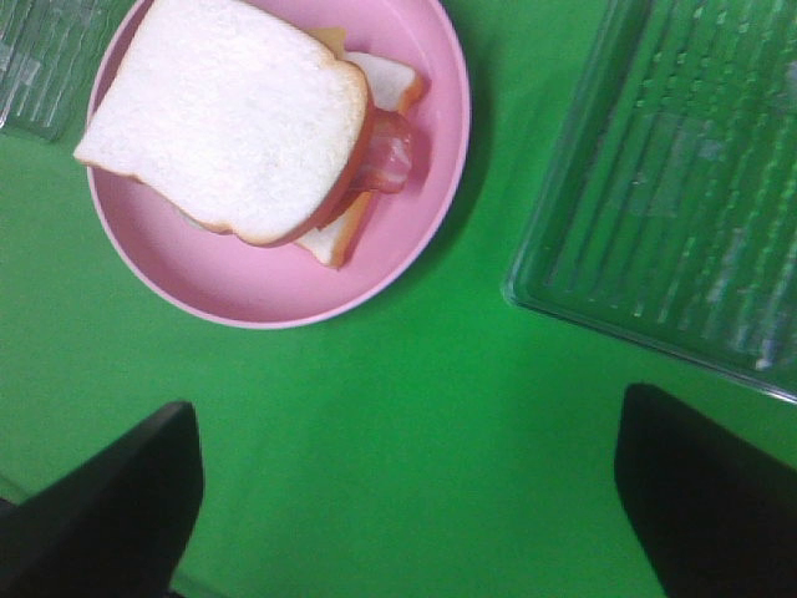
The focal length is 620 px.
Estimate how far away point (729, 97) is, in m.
0.30
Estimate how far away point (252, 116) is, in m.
0.30
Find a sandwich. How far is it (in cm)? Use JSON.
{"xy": [269, 131], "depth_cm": 29.5}
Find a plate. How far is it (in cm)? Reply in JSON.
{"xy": [226, 280], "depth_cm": 34.1}
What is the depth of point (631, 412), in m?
0.11
